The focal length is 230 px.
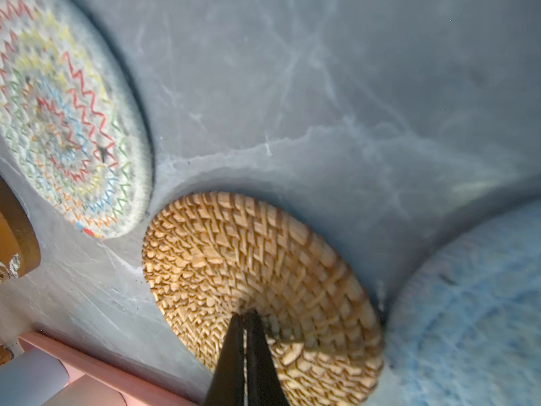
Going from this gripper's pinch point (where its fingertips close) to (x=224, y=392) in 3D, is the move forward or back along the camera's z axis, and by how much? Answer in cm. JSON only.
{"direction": "back", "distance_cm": 3.6}

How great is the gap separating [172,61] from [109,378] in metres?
0.23

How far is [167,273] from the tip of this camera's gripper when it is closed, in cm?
4.3

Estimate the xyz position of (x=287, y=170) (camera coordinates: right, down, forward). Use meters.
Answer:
(0.005, -0.010, 0.071)

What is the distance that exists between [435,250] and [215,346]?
0.10 meters

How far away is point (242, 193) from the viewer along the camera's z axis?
0.08 metres

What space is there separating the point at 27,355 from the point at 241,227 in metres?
0.38

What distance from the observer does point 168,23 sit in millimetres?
65

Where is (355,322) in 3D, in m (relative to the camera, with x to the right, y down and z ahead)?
(0.026, 0.035, 0.075)

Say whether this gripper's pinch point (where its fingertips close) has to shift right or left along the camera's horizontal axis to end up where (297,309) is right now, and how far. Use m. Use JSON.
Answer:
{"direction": "right", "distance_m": 0.019}

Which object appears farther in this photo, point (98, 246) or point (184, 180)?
point (98, 246)

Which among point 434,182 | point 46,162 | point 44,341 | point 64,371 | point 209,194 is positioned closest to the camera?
point 434,182

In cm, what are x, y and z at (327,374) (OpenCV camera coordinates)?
(2.0, 5.9, 8.8)

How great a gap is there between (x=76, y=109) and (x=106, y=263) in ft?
0.29

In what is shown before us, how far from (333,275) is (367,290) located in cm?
1.4

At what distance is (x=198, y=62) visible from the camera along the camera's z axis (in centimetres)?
6.7

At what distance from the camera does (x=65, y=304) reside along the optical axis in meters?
0.19

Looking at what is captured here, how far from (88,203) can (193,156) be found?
0.07 metres

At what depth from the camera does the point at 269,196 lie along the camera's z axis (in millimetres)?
76

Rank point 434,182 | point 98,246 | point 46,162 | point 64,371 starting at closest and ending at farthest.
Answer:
point 434,182 < point 46,162 < point 98,246 < point 64,371

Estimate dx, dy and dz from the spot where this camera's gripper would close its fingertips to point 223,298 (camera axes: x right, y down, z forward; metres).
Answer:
(-0.010, -0.010, 0.001)

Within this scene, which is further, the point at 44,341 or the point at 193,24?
the point at 44,341

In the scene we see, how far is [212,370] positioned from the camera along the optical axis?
0.12m

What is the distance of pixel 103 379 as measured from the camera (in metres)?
0.18

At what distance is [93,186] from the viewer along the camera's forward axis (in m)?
0.10

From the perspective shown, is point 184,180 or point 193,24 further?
point 184,180

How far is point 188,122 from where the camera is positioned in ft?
0.25
